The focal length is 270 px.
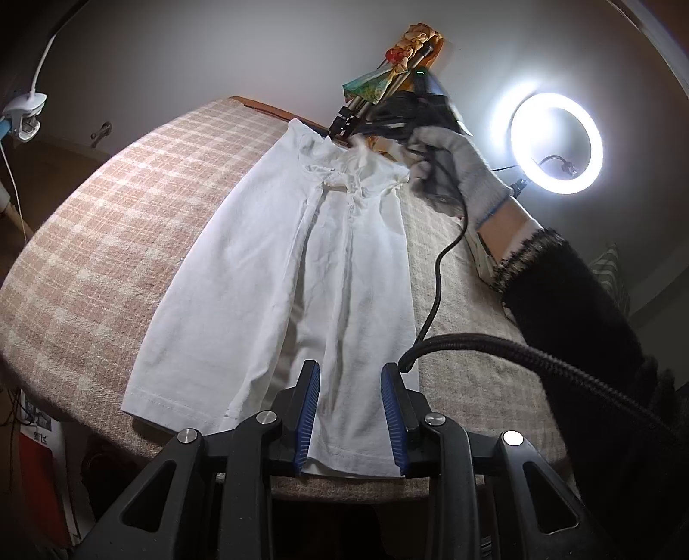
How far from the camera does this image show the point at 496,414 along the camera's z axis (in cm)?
28.6

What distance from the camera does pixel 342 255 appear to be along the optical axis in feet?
0.94

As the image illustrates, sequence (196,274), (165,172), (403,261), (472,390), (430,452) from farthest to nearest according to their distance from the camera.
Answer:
(403,261) → (472,390) → (165,172) → (196,274) → (430,452)

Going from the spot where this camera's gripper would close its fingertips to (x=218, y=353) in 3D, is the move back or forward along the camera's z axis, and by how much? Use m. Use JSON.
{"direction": "forward", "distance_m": 0.034}

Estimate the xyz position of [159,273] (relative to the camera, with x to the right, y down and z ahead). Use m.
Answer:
(-0.152, -0.018, 0.175)

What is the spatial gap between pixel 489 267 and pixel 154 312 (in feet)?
1.67

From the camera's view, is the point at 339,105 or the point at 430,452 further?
the point at 339,105

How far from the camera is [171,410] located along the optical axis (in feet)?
0.41

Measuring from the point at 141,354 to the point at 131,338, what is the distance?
0.02 metres

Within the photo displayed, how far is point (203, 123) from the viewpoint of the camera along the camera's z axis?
317mm

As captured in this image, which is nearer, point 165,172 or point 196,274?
point 196,274

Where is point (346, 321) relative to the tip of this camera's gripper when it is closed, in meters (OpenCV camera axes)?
(0.000, -0.012, 0.108)

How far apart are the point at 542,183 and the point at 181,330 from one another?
0.73 metres

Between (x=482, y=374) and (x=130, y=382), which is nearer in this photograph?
(x=130, y=382)

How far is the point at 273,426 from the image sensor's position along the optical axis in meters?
0.07

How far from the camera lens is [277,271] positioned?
22.8 centimetres

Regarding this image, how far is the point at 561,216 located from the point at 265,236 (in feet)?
2.71

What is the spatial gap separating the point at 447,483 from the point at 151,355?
0.18 metres

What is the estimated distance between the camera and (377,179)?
0.45 metres

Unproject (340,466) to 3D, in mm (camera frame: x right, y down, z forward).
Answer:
(-5, 121, 160)

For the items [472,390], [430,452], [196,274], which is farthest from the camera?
[472,390]

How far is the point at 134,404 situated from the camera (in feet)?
0.36

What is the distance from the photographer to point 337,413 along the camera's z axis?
0.19 metres

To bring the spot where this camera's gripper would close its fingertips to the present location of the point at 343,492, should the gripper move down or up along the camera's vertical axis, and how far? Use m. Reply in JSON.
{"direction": "down", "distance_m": 0.108}

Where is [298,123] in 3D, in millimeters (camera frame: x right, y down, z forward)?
(-91, -324, 417)

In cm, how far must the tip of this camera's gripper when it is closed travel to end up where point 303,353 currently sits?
7.7

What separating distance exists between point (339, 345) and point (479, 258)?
1.292ft
